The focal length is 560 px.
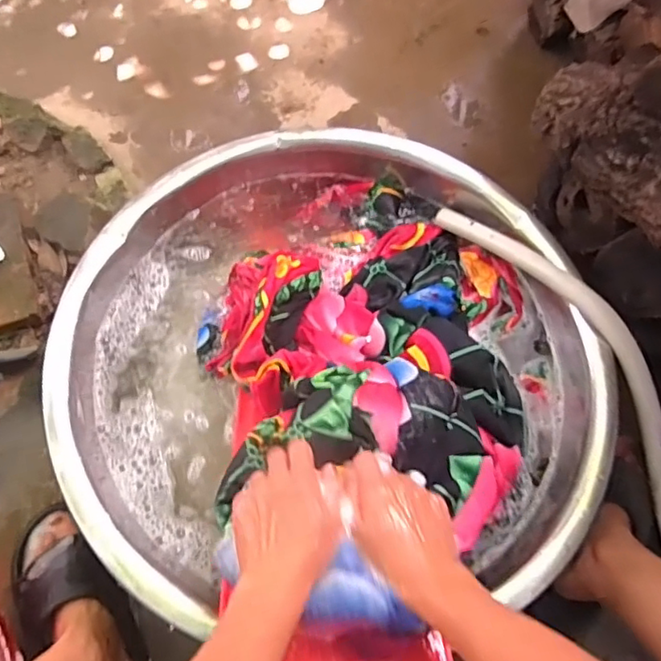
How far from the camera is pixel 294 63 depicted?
107.2 cm

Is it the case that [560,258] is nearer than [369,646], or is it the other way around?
[369,646]

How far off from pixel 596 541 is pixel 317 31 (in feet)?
3.316

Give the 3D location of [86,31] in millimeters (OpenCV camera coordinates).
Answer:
(-498, -609, 1059)

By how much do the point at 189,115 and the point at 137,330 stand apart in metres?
0.505

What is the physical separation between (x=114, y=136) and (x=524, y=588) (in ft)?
2.998

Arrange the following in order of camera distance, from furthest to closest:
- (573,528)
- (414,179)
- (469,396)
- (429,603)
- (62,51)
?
(62,51)
(414,179)
(469,396)
(573,528)
(429,603)

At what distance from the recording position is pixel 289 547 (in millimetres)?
466

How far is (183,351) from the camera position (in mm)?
703

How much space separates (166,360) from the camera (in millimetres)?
694

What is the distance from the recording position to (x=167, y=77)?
1034 mm

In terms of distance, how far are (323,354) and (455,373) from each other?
17.6 centimetres

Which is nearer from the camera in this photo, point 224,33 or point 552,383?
point 552,383

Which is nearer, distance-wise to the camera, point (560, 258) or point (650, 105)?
point (650, 105)

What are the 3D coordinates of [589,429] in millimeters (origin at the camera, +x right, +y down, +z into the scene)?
(295, 110, 669)

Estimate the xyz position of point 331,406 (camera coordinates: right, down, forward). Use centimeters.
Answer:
(0.0, 7.1, 54.4)

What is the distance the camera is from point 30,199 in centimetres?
87.6

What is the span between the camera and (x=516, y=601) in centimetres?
58.8

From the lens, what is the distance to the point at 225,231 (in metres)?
0.768

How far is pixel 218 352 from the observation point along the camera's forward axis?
703 mm

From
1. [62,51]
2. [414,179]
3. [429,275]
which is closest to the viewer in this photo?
[429,275]

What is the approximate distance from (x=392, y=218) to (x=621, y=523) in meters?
0.467

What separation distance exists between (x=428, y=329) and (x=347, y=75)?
653mm
